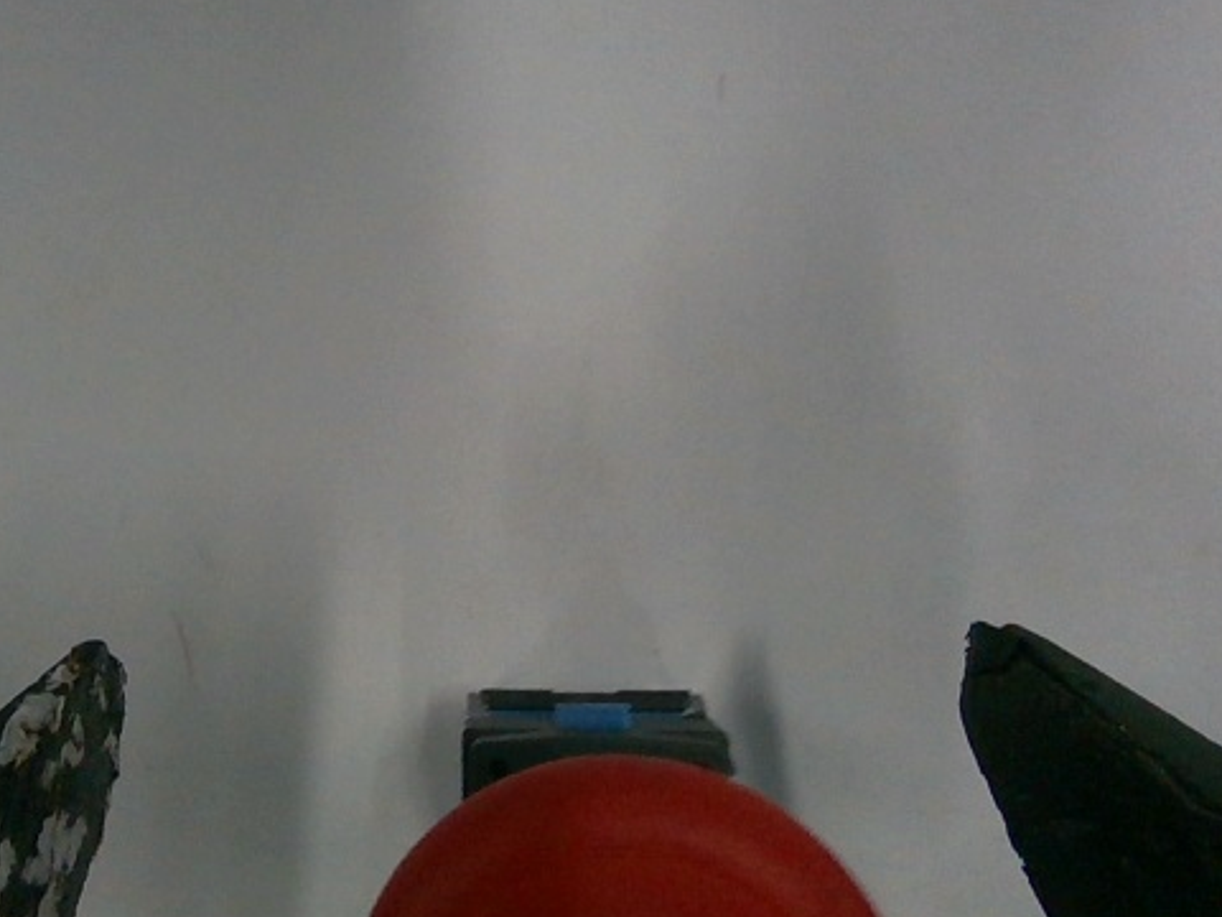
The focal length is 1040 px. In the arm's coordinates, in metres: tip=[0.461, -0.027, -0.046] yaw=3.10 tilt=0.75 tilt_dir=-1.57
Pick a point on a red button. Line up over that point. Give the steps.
Red button: at (630, 890)
Going straight down, the gripper lands at: (544, 672)
Offset right in the picture ≈ 0.005 m
Offset up in the picture ≈ -0.016 m
Picture right, in the arm's axes = (cos(yaw), sin(yaw)) = (cos(3.10), sin(3.10)) = (-0.999, 0.042)
Picture up, in the arm's axes = (-sin(yaw), cos(yaw)) = (-0.042, -0.999)
Move = offset right × picture right + offset up × picture up = 0.005 × (-0.999, 0.042) + (-0.016) × (-0.042, -0.999) = (-0.004, 0.016) m
Target = tip + move = (0.461, -0.027) + (-0.004, 0.016) = (0.457, -0.011) m
Length of the move = √((-0.004)² + 0.016²) = 0.016 m
Already lined up (within 0.02 m)? 0.016 < 0.02, so yes
